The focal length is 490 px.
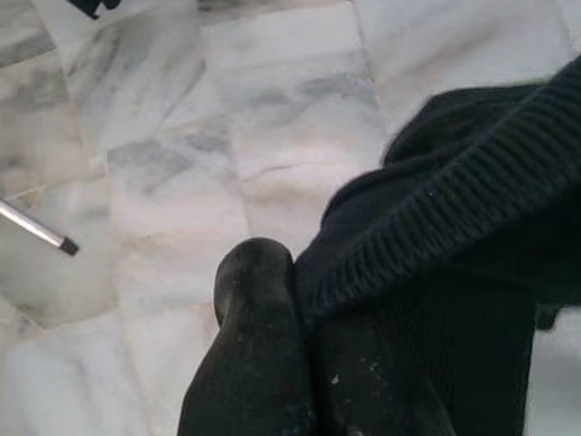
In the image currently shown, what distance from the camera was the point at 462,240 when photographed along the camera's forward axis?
6.5cm

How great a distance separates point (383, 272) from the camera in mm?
68

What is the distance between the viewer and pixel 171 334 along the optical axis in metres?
0.793

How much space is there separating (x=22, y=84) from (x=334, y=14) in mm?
641

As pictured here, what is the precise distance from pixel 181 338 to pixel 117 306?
13.1cm

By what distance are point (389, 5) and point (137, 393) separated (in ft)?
2.563

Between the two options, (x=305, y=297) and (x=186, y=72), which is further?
(x=186, y=72)

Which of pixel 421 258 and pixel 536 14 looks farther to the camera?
pixel 536 14

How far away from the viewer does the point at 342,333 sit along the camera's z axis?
0.064 m

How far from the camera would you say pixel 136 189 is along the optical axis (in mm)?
872

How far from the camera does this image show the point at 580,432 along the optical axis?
24.86 inches

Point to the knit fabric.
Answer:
(479,207)

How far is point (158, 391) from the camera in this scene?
0.774 metres

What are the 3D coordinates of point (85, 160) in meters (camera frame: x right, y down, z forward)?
(-0.387, -0.107, 0.908)

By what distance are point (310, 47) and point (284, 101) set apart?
0.355ft

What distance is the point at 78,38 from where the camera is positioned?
3.253ft

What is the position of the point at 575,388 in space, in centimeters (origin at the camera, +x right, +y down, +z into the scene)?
(36.9, 22.1, 64.6)
